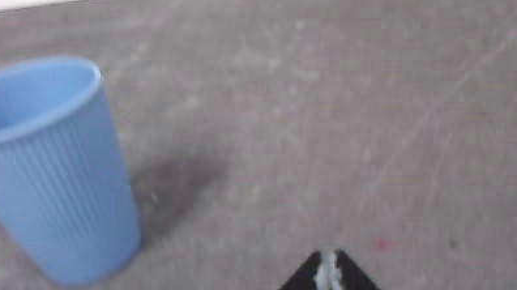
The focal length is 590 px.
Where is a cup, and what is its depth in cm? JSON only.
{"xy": [41, 167], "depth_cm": 25.7}
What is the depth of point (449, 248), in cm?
30.5
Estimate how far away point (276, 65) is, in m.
0.52
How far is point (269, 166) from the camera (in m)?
0.39
